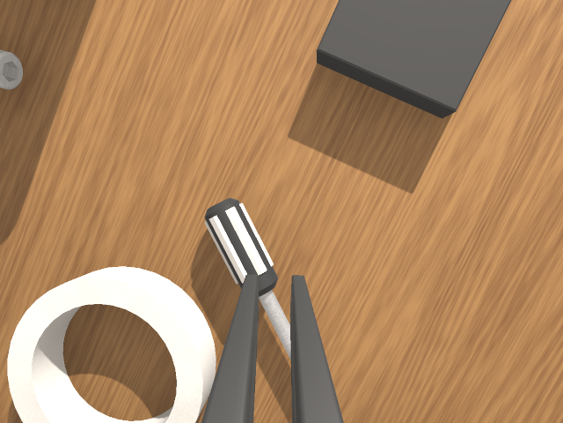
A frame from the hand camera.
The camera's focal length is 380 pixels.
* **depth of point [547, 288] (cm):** 19
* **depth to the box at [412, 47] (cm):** 17
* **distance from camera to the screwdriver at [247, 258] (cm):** 18
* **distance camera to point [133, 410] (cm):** 21
